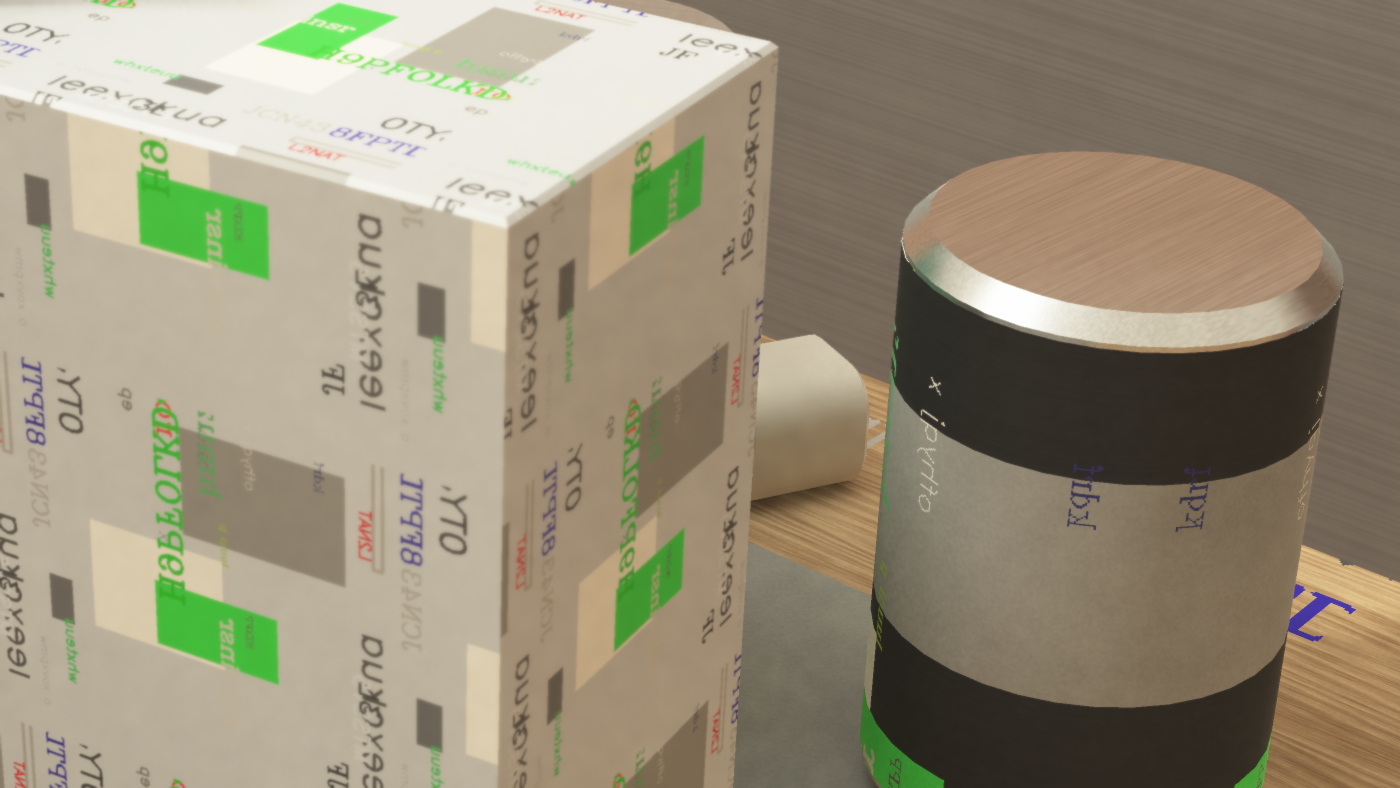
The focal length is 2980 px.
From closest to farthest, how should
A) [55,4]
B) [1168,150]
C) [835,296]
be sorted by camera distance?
[55,4]
[1168,150]
[835,296]

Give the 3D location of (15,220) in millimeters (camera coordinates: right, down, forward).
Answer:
(-84, -21, 365)

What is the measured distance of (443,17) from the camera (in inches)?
15.19

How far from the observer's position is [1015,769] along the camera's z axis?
20.05 inches

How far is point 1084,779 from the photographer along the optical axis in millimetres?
507

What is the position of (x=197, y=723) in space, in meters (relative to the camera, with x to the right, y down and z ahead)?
(-0.065, 0.043, 0.385)

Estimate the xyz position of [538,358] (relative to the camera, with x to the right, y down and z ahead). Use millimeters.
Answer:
(-19, -4, 345)

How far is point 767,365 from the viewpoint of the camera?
0.63 metres

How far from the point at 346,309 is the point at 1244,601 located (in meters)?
0.21

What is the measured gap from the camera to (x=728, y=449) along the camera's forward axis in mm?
403

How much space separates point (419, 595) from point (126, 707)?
5.5cm

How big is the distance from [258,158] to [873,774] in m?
0.23

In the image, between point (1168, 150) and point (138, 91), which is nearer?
point (138, 91)

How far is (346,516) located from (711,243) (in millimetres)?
60

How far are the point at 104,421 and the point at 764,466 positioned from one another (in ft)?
0.88

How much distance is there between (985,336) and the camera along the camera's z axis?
18.87 inches

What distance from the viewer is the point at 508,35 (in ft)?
1.25

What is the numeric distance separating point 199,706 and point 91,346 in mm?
50

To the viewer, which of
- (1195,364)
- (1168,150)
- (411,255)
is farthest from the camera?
(1168,150)

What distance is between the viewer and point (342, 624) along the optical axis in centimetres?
36.6

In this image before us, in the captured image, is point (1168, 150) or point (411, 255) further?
point (1168, 150)

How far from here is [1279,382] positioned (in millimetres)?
481
